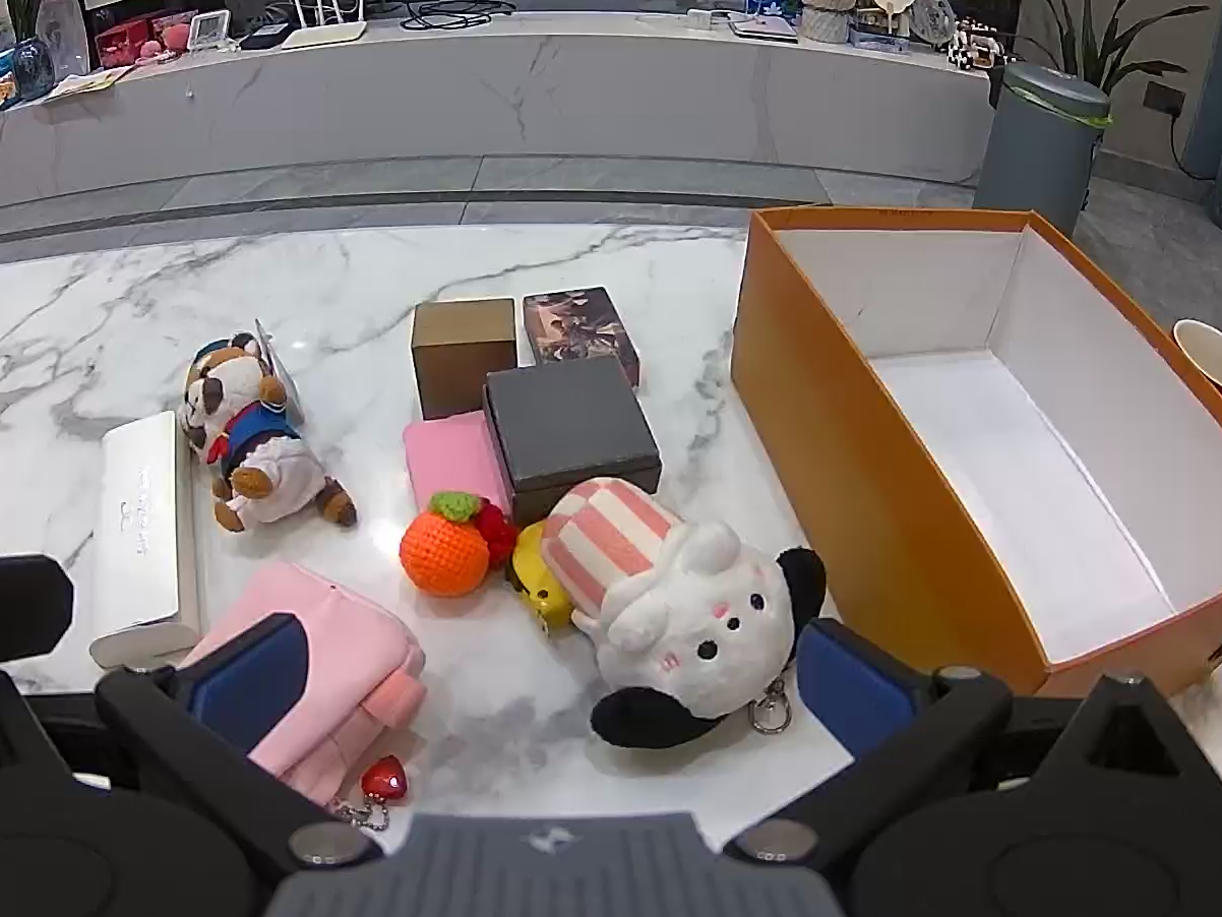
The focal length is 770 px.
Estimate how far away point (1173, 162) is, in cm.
173.0
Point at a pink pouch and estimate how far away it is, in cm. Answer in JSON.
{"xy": [362, 689], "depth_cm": 27.9}
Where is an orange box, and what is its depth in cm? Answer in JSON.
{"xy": [1017, 483], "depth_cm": 40.6}
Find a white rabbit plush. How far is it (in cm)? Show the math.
Pixel: (695, 620)
Edge pixels: (616, 744), (698, 523)
Size in the image = sqrt((698 - 616)^2 + (744 - 523)^2) = 236 px
Actual size: about 9.2 cm
Depth = focal length * actual size / size in the image = 770 * 9.2 / 236 = 30.0 cm
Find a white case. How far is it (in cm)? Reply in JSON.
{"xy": [147, 620], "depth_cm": 31.4}
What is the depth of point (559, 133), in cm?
167.2
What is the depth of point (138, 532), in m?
0.35
